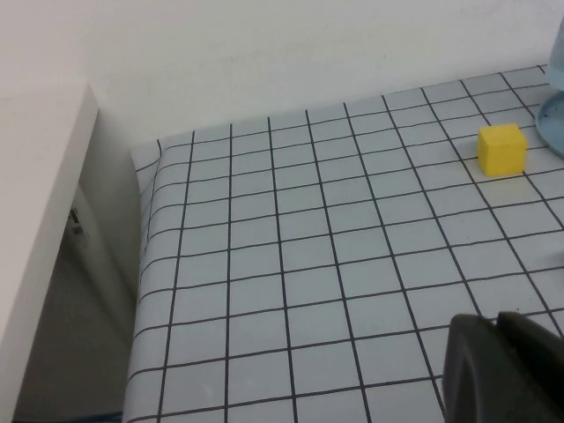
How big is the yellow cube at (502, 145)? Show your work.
Real size ~ 4.9 cm
Edge pixels: (502, 125), (502, 174)
Size in pixels = 174 - 125 = 49 px
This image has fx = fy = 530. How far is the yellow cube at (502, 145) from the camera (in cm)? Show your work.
Depth = focal length * real size / size in pixels = 530 * 4.9 / 49 = 53.0 cm
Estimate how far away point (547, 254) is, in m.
0.453
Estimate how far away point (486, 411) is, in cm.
7.8
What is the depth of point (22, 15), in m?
0.601
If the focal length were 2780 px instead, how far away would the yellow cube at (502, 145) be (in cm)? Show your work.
Depth = focal length * real size / size in pixels = 2780 * 4.9 / 49 = 278.0 cm
